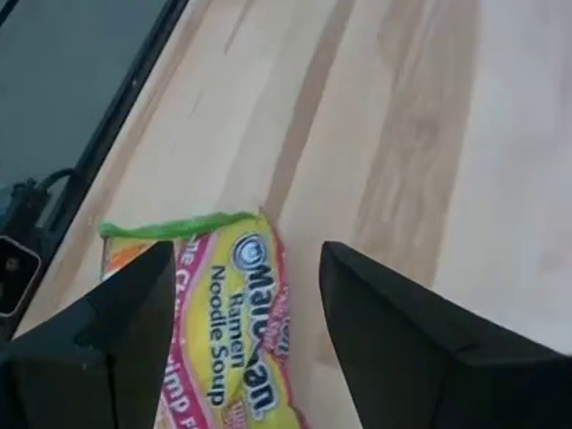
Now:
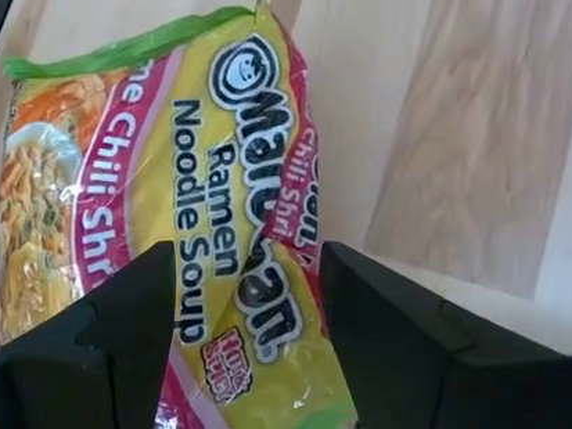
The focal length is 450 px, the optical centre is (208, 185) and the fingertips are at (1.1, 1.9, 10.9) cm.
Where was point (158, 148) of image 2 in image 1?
[201, 292]
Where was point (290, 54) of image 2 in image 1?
[276, 243]
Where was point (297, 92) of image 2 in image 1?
[279, 265]
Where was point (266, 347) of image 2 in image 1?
[257, 411]
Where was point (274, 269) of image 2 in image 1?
[263, 366]
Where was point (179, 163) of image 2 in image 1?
[212, 302]
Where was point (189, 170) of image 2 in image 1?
[217, 306]
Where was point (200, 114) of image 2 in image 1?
[225, 274]
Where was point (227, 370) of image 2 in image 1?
[235, 422]
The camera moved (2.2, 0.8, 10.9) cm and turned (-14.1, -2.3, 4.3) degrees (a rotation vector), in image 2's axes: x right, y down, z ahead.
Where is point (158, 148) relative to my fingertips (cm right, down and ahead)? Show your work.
Match in image 1: (201, 292)
Lens distortion: small
Without the rotation = (201, 292) rotated by (14.1, 2.3, -4.3) degrees = (223, 179)
Parallax in x = 223 - 158 = 65 px
Pixels from centre = 223 - 208 = 15 px
Depth = (focal length × move right - pixels from centre × move ahead) / parallax = (450 × 2.2 - 15 × 10.9) / 65 = (990 - 163.5) / 65 = 826.5 / 65 = 12.7 cm
Right of the camera = (x - centre x) × depth / focal length = (158 - 208) × 12.7 / 450 = -1.4 cm
Down from the camera = (y - centre y) × depth / focal length = (148 - 185) × 12.7 / 450 = -1.0 cm
From the fingertips = (right, down, depth) - fingertips = (-1.4, -1.0, 12.7) - (1.1, 1.9, 10.9) = (-2.5, -2.9, 1.8) cm
Is that point where the fingertips would close? no
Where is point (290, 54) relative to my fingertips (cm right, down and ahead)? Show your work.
Match in image 1: (276, 243)
Lens distortion: small
Without the rotation = (276, 243) rotated by (14.1, 2.3, -4.3) degrees = (295, 126)
Parallax in y = 126 - 54 = 72 px
Pixels from centre = 126 - 185 = -59 px
Depth = (focal length × move down - pixels from centre × move ahead) / parallax = (450 × 0.8 - (-59) × 10.9) / 72 = (360 - (-643.1)) / 72 = 1003.1 / 72 = 13.9 cm
Right of the camera = (x - centre x) × depth / focal length = (290 - 208) × 13.9 / 450 = 2.5 cm
Down from the camera = (y - centre y) × depth / focal length = (54 - 185) × 13.9 / 450 = -4.0 cm
From the fingertips = (right, down, depth) - fingertips = (2.5, -4.0, 13.9) - (1.1, 1.9, 10.9) = (1.4, -5.9, 3.0) cm
Is that point where the fingertips would close? no
